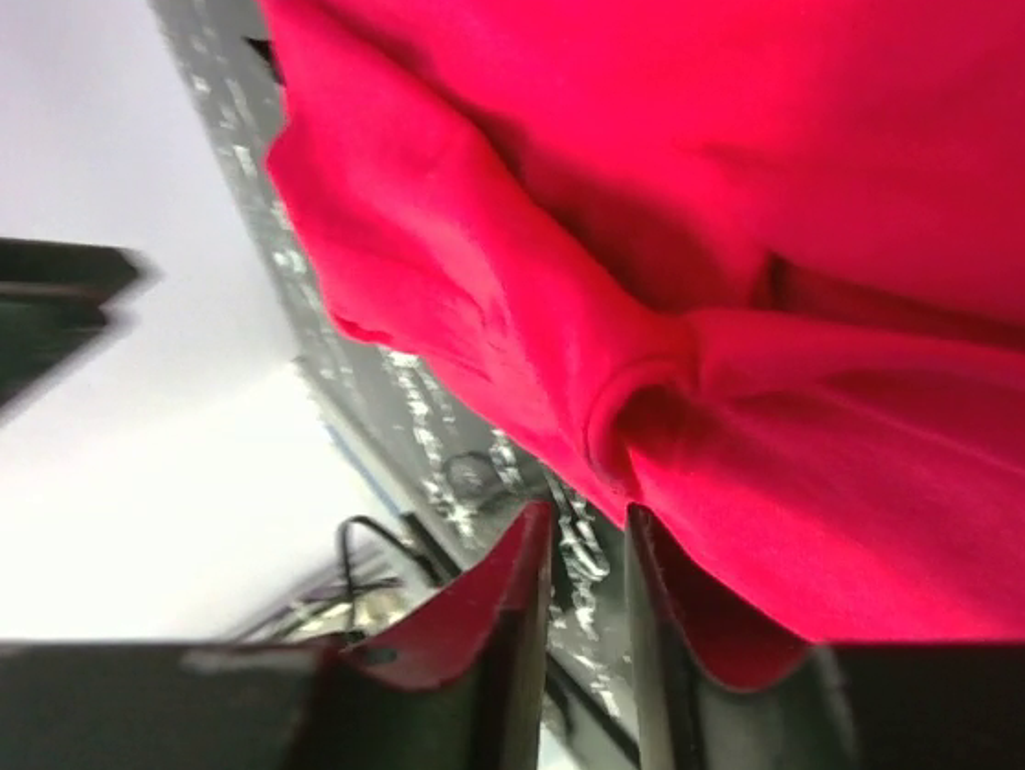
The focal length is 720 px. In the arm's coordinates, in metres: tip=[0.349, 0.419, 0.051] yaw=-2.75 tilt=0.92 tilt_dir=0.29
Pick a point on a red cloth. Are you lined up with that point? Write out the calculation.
Red cloth: at (798, 256)
Spot straight below the gripper: (648, 476)
Error right in the picture ≈ 0.017 m
Error up in the picture ≈ 0.059 m
Picture right, in the arm's axes = (cos(yaw), sin(yaw)) = (cos(-2.75), sin(-2.75)) = (-0.924, -0.382)
Picture up, in the arm's axes = (-sin(yaw), cos(yaw)) = (0.382, -0.924)
Move = error right × picture right + error up × picture up = 0.017 × (-0.924, -0.382) + 0.059 × (0.382, -0.924) = (0.007, -0.061) m
New position = tip + move = (0.349, 0.419) + (0.007, -0.061) = (0.356, 0.358) m
Distance to move = √(0.007² + (-0.061)²) = 0.061 m
Lined up (within 0.02 m)? 0.061 ≥ 0.02, so no
